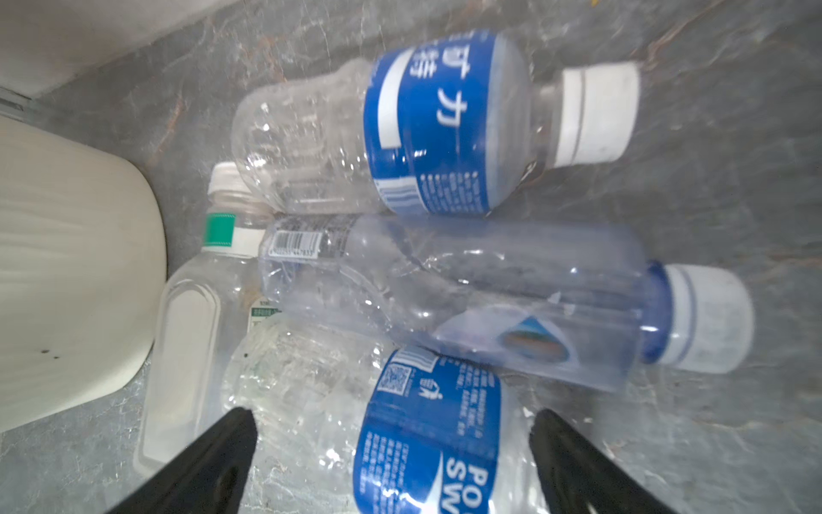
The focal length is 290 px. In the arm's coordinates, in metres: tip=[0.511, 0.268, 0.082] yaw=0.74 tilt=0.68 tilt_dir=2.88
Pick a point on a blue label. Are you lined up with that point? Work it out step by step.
Blue label: pixel (429, 436)
Spot straight below the gripper: (402, 408)
Error right in the image ~ 0.011 m
Error up in the image ~ -0.007 m
Image right, in the arm's axes = (cos(yaw), sin(yaw)) = (cos(0.74), sin(0.74)) = (0.738, 0.674)
Image up, in the arm's axes = (-sin(yaw), cos(yaw)) = (-0.674, 0.738)
Move = error right * image right + error up * image up = 0.011 * (0.738, 0.674) + (-0.007) * (-0.674, 0.738) = (0.013, 0.002) m
New position = tip + move = (0.511, 0.268) + (0.013, 0.002) = (0.524, 0.270) m
Length of the move = sqrt(0.013**2 + 0.002**2) = 0.013 m
Lined up (within 0.02 m)? 0.013 < 0.02, so yes
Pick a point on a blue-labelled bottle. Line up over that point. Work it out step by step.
Blue-labelled bottle: pixel (421, 131)
Spot straight below the gripper: (402, 408)
Error right in the image ~ 0.012 m
Error up in the image ~ 0.090 m
Image right, in the arm's axes = (cos(yaw), sin(yaw)) = (cos(0.74), sin(0.74)) = (0.738, 0.674)
Image up, in the arm's axes = (-sin(yaw), cos(yaw)) = (-0.674, 0.738)
Move = error right * image right + error up * image up = 0.012 * (0.738, 0.674) + 0.090 * (-0.674, 0.738) = (-0.052, 0.075) m
New position = tip + move = (0.511, 0.268) + (-0.052, 0.075) = (0.459, 0.343) m
Length of the move = sqrt((-0.052)**2 + 0.075**2) = 0.091 m
Lined up already (within 0.02 m)? 0.091 >= 0.02, so no
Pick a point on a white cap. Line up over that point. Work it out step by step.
White cap: pixel (600, 90)
Spot straight below the gripper: (402, 408)
Error right in the image ~ 0.068 m
Error up in the image ~ 0.099 m
Image right, in the arm's axes = (cos(yaw), sin(yaw)) = (cos(0.74), sin(0.74)) = (0.738, 0.674)
Image up, in the arm's axes = (-sin(yaw), cos(yaw)) = (-0.674, 0.738)
Move = error right * image right + error up * image up = 0.068 * (0.738, 0.674) + 0.099 * (-0.674, 0.738) = (-0.017, 0.119) m
New position = tip + move = (0.511, 0.268) + (-0.017, 0.119) = (0.494, 0.387) m
Length of the move = sqrt((-0.017)**2 + 0.119**2) = 0.120 m
Lined up already (within 0.02 m)? 0.120 >= 0.02, so no
